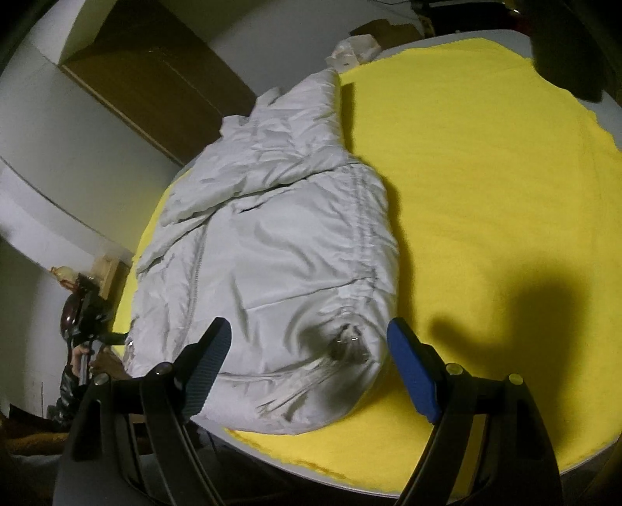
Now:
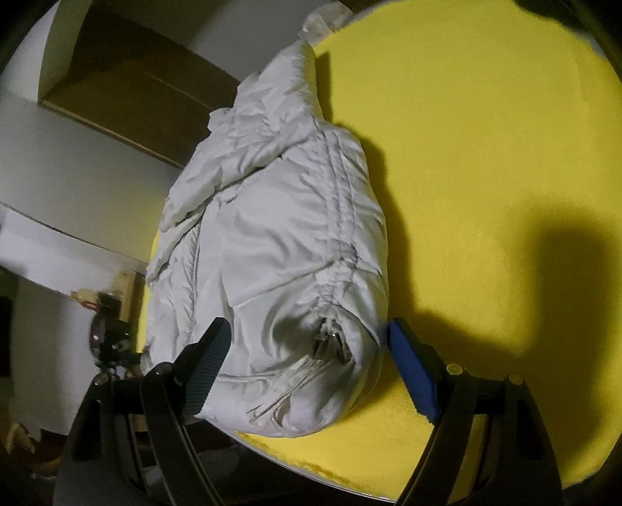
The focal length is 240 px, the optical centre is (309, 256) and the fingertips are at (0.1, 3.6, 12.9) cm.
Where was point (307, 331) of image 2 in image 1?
[331, 335]
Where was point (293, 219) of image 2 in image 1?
[319, 239]
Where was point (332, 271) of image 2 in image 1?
[354, 287]
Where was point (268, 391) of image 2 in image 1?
[276, 389]
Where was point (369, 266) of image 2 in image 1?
[385, 286]
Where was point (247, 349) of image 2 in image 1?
[261, 348]
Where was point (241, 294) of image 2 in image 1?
[261, 297]
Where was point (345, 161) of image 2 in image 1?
[370, 196]
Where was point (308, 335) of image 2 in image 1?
[331, 338]
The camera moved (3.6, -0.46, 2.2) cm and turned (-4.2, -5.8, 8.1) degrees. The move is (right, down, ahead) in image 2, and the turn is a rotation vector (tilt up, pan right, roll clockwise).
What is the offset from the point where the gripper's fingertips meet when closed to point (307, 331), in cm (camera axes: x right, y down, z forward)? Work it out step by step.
In image 1: (331, 335)
Lens distortion: small
Without the rotation = (331, 335) rotated by (4.2, 5.8, -8.1) degrees = (365, 312)
Disparity in x = 365 - 307 = 58 px
Pixels from centre = 365 - 309 = 56 px
Depth = (focal length × move right - pixels from centre × move ahead) / disparity = (240 × 3.6 - 56 × 2.2) / 58 = (864 - 123.2) / 58 = 740.8 / 58 = 12.8 cm
Right of the camera = (x - centre x) × depth / focal length = (307 - 309) × 12.8 / 240 = -0.1 cm
Down from the camera = (y - centre y) × depth / focal length = (331 - 256) × 12.8 / 240 = 4.0 cm
Offset = (right, down, depth) - fingertips = (-0.1, 4.0, 12.8) - (0.1, 3.6, 12.9) = (-0.2, 0.4, -0.1) cm
Would the fingertips close on that exact spot? yes
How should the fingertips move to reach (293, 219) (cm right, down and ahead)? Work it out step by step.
In image 1: (319, 239)
Lens distortion: small
Without the rotation = (319, 239) rotated by (4.2, 5.8, -8.1) degrees = (340, 218)
Disparity in x = 340 - 293 = 47 px
Pixels from centre = 340 - 309 = 31 px
Depth = (focal length × move right - pixels from centre × move ahead) / disparity = (240 × 3.6 - 31 × 2.2) / 47 = (864 - 68.2) / 47 = 795.8 / 47 = 16.9 cm
Right of the camera = (x - centre x) × depth / focal length = (293 - 309) × 16.9 / 240 = -1.1 cm
Down from the camera = (y - centre y) × depth / focal length = (219 - 256) × 16.9 / 240 = -2.6 cm
Offset = (right, down, depth) - fingertips = (-1.1, -2.6, 16.9) - (0.1, 3.6, 12.9) = (-1.2, -6.2, 4.0) cm
Would the fingertips close on that exact spot? no
